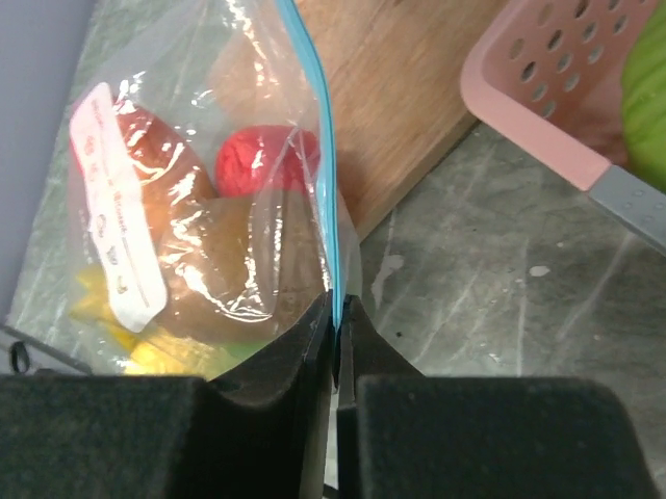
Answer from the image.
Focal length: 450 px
For the fingertips to be even with the red wrinkled fruit seen at <269, 155>, the arm must advance 8.7 cm.
The along-axis distance from the fingertips to the wooden board seen at <394, 44> works out to 18.9 cm.
Relative to the jaws, the side-to-side position of the red wrinkled fruit seen at <269, 155> is 3.5 cm to the left.
The TCP must translate sideways to align with the wooden board seen at <394, 44>, by 2.9 cm to the right.
